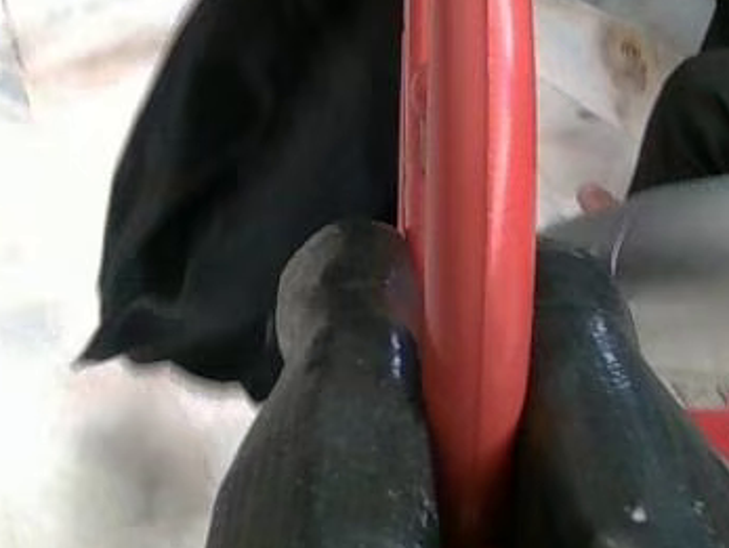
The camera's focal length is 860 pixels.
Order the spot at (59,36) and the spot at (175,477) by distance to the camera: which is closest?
The spot at (175,477) sits closer.

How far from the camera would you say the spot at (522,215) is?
The depth is 6.3 centimetres.

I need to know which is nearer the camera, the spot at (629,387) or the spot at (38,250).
It's the spot at (629,387).

